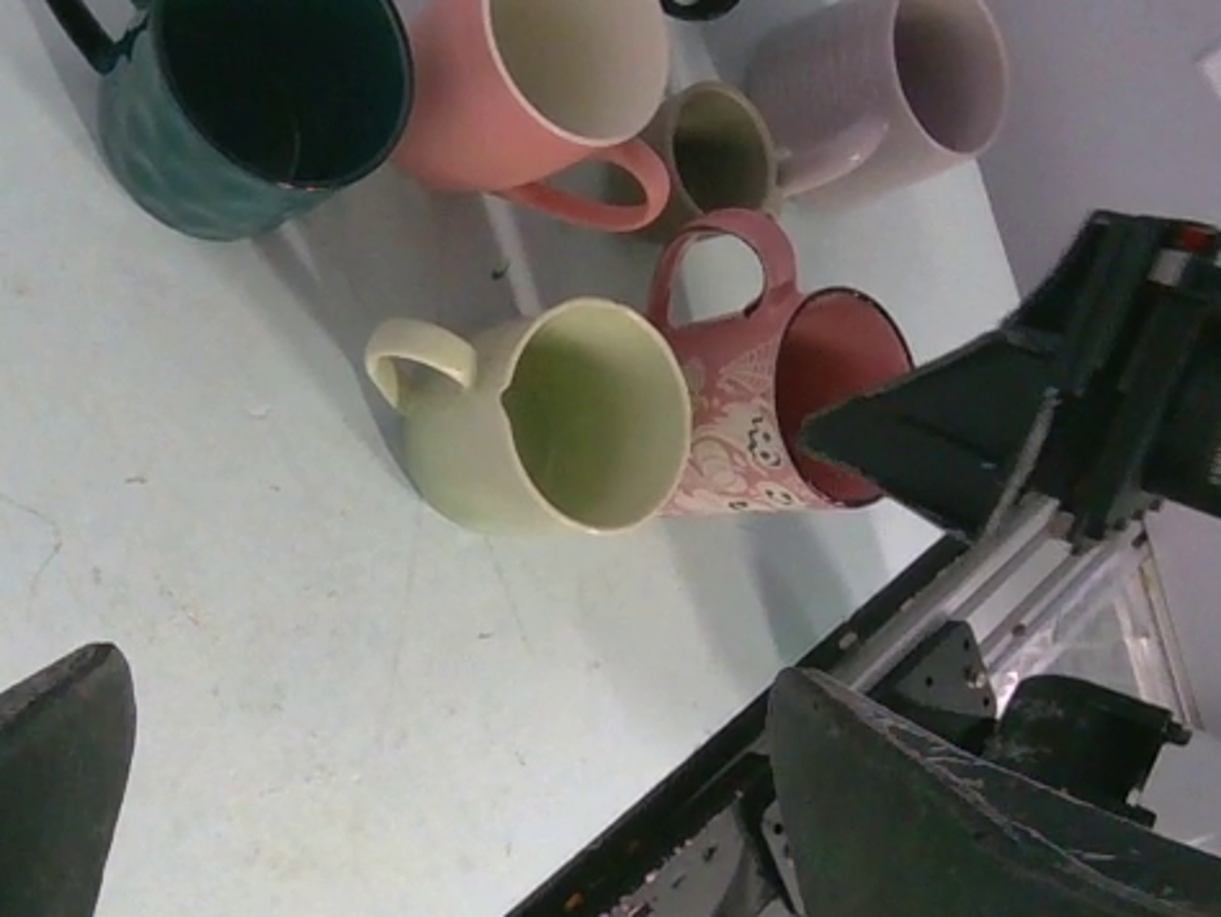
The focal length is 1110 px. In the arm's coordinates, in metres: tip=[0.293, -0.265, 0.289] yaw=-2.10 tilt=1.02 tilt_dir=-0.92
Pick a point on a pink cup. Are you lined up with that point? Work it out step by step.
Pink cup: pixel (774, 361)
Going straight down, the gripper lands at: (39, 635)
Error right in the image ≈ 0.239 m
Error up in the image ≈ 0.099 m
Image right, in the arm's axes = (cos(yaw), sin(yaw)) = (cos(-2.10), sin(-2.10)) = (-0.505, -0.863)
Image up, in the arm's axes = (-sin(yaw), cos(yaw)) = (0.863, -0.505)
Move = error right · image right + error up · image up = 0.239 · (-0.505, -0.863) + 0.099 · (0.863, -0.505) = (-0.035, -0.256) m
Goal = tip + move = (0.293, -0.265) + (-0.035, -0.256) = (0.258, -0.521) m
Length of the move = √((-0.035)² + (-0.256)²) = 0.258 m
Lined up (within 0.02 m)? 0.258 ≥ 0.02, so no
